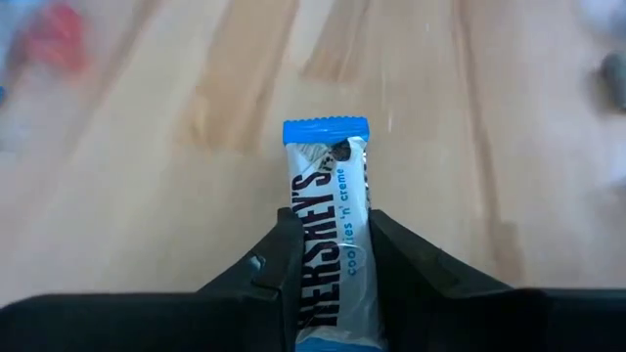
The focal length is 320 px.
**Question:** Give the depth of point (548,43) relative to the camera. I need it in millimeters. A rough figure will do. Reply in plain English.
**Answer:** Seen from the camera, point (548,43) lies at a depth of 170mm.

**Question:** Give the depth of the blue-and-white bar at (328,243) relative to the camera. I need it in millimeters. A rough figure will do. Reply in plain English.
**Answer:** Seen from the camera, the blue-and-white bar at (328,243) lies at a depth of 94mm.

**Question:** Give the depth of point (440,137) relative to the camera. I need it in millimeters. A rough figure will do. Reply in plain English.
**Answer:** Seen from the camera, point (440,137) lies at a depth of 142mm.

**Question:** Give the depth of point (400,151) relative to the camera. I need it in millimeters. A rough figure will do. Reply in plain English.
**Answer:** Seen from the camera, point (400,151) lies at a depth of 140mm.

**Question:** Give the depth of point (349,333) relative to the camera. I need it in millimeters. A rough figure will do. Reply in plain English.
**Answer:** Seen from the camera, point (349,333) lies at a depth of 88mm.

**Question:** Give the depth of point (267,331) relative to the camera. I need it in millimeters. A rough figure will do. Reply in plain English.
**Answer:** Seen from the camera, point (267,331) lies at a depth of 47mm.

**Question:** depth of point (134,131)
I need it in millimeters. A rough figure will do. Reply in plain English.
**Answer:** The distance between the lens and point (134,131) is 148mm.

